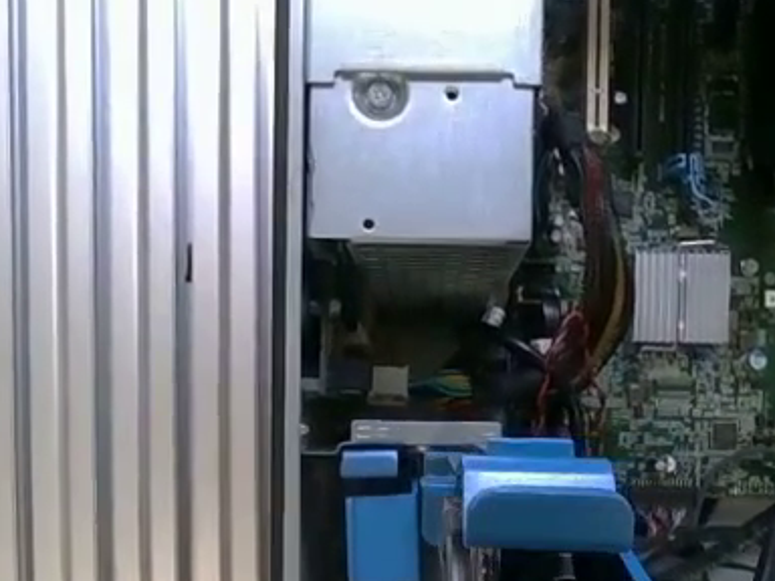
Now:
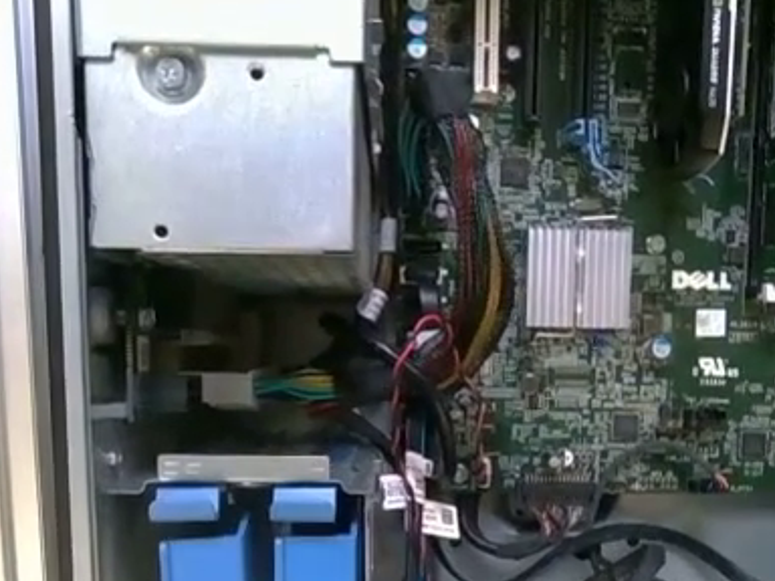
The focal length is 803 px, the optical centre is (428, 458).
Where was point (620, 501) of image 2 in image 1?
[719, 505]
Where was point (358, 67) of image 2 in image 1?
[535, 89]
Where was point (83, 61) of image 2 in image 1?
[310, 86]
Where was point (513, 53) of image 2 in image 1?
[620, 98]
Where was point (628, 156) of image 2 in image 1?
[723, 188]
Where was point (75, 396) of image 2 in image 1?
[292, 363]
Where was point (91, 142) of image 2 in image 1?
[313, 151]
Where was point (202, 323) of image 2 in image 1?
[365, 324]
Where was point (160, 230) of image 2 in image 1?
[368, 224]
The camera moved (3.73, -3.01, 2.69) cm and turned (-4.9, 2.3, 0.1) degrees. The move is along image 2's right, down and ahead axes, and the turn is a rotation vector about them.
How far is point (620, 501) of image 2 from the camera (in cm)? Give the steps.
Match in image 1: (719, 505)
Lens distortion: small
With the camera's turn undone = (719, 505) rotated by (4.9, -2.3, -0.1) degrees = (683, 436)
Disparity in y = 436 - 501 = -65 px
Pixels from centre = 436 - 458 = -22 px
Depth = (focal length · move down - pixels from centre · move ahead) / disparity = (803 · (-3.01) - (-22) · 2.69) / (-65) = (-2417.03 - (-59.18)) / (-65) = -2357.85 / (-65) = 36.3 cm
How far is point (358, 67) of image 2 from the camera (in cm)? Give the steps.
Match in image 1: (535, 89)
Lens distortion: small
With the camera's turn undone = (535, 89) rotated by (4.9, -2.3, -0.1) degrees = (506, 4)
Disparity in x = 506 - 358 = 148 px
Pixels from centre = 506 - 428 = 78 px
Depth = (focal length · move right - pixels from centre · move ahead) / disparity = (803 · 3.73 - 78 · 2.69) / 148 = (2995.19 - 209.82) / 148 = 2785.37 / 148 = 18.8 cm
